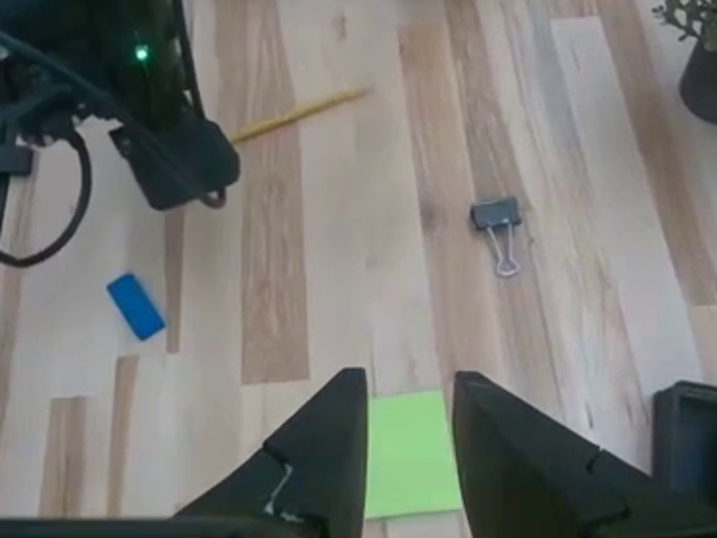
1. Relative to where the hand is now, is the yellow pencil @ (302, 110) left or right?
Left
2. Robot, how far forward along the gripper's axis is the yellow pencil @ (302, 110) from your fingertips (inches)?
Approx. 16.9 in
